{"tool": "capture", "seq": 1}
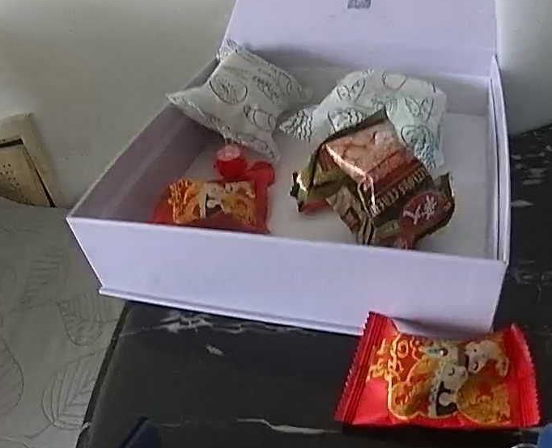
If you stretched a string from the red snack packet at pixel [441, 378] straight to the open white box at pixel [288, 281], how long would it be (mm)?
83 millimetres
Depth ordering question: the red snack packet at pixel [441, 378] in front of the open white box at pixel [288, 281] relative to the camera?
yes
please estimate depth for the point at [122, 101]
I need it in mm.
Estimated at 767 millimetres.
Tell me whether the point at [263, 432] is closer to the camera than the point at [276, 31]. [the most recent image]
yes
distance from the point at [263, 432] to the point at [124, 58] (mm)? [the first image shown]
Around 656 millimetres, point to point.
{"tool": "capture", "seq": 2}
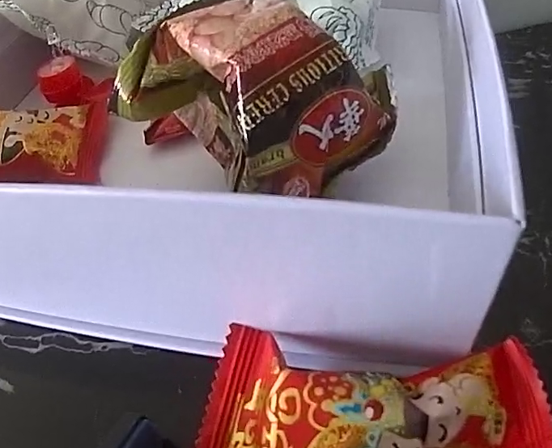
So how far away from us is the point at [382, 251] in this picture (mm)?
Around 89 millimetres.
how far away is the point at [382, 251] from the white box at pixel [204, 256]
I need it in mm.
They're about 36 millimetres apart.
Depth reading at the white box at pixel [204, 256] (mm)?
Roughly 101 millimetres from the viewpoint.
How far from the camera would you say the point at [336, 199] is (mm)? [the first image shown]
About 276 millimetres from the camera.
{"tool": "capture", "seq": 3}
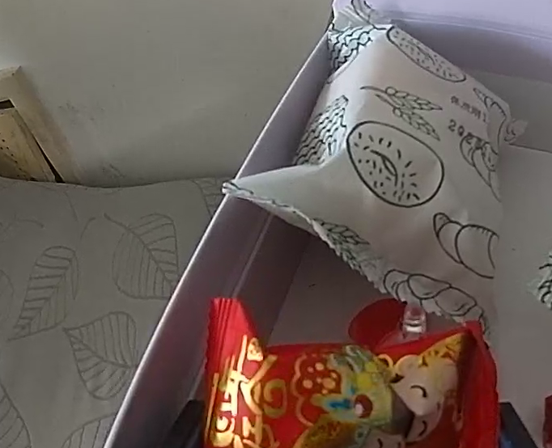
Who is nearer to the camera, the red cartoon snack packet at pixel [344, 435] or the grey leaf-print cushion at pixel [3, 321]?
The red cartoon snack packet is closer to the camera.
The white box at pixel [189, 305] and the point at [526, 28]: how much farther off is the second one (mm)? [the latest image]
The point at [526, 28] sits 35 millimetres further back.
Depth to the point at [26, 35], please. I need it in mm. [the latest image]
Somewhere near 540 millimetres.
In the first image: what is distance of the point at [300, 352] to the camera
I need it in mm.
Approximately 239 millimetres.
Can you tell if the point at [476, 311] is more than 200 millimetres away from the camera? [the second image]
no
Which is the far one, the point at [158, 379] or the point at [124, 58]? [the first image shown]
Probably the point at [124, 58].
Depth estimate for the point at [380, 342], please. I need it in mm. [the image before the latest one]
It's 111 millimetres away.
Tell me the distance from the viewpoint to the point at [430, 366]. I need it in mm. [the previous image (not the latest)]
116 millimetres, roughly.
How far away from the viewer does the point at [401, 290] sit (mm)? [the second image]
About 96 millimetres.
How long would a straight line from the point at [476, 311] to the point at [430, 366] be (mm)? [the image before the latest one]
I get 26 millimetres.
